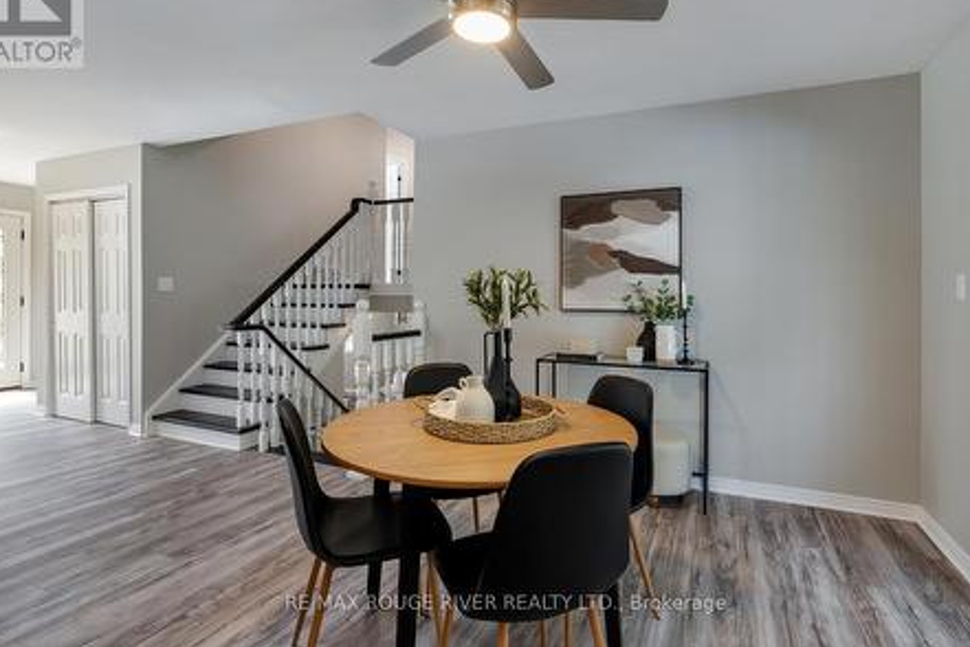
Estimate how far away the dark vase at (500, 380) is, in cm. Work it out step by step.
Endpoints: (494, 329), (508, 421)
Physical span ≈ 34.6 cm
Span in pixels = √((508 − 494)² + (421 − 329)²) = 93 px
Focal length ≈ 540 px
Distance = focal length × physical span ÷ span in pixels = 540 × 34.6 ÷ 93 = 200.9 cm
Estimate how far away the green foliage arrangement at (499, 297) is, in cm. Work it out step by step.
Endpoints: (465, 296), (540, 296)
Physical span ≈ 29.1 cm
Span in pixels = 540 − 465 = 75 px
Distance = focal length × physical span ÷ span in pixels = 540 × 29.1 ÷ 75 = 209.5 cm
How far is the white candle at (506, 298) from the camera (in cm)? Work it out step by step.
Endpoints: (504, 275), (506, 328)
Physical span ≈ 19.2 cm
Span in pixels = √((506 − 504)² + (328 − 275)²) = 53 px
Distance = focal length × physical span ÷ span in pixels = 540 × 19.2 ÷ 53 = 195.6 cm
